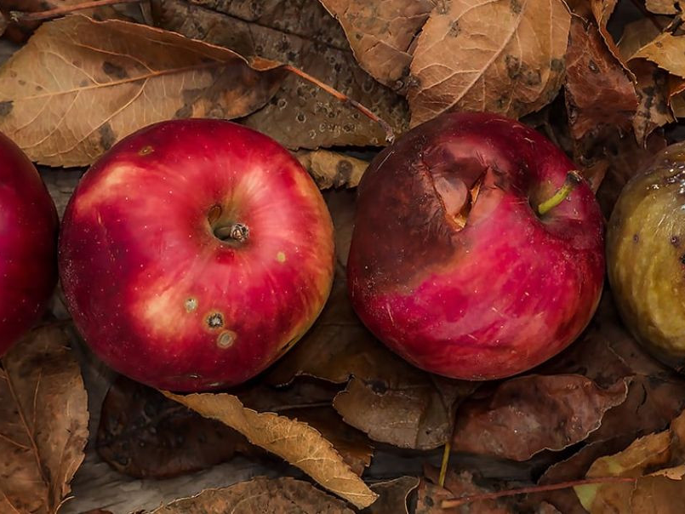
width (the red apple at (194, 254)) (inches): 2.8
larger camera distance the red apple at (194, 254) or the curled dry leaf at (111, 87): curled dry leaf
